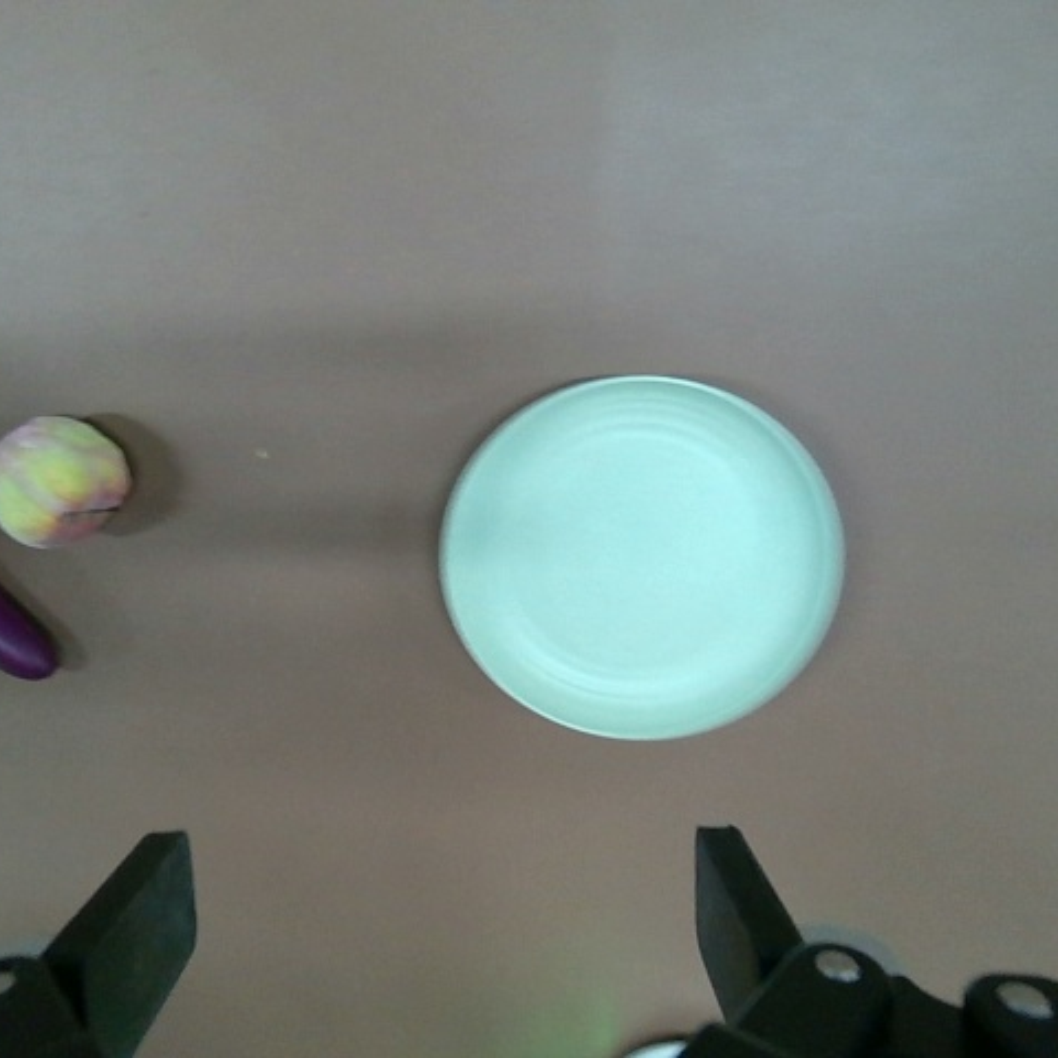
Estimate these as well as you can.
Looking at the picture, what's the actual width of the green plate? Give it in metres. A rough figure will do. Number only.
0.23
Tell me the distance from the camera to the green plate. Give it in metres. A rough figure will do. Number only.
0.51
